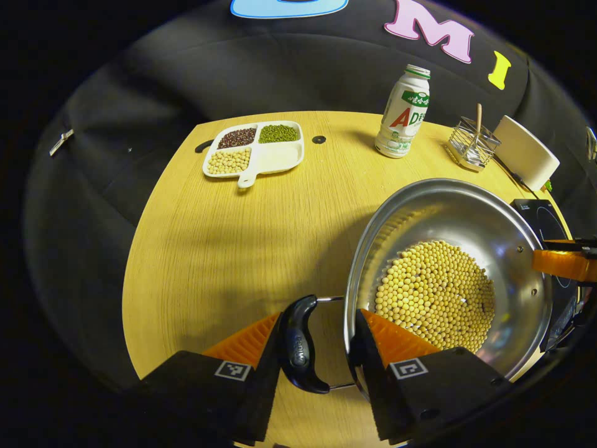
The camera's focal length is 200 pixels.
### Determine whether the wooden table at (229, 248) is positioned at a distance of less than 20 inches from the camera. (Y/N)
Y

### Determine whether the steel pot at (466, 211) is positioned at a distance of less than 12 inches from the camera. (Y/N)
Y

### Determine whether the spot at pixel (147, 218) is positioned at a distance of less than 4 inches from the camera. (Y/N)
N

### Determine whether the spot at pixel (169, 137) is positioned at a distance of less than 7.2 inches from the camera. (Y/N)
N

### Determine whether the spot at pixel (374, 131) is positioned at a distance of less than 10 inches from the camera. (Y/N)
N

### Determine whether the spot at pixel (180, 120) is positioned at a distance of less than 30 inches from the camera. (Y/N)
Y

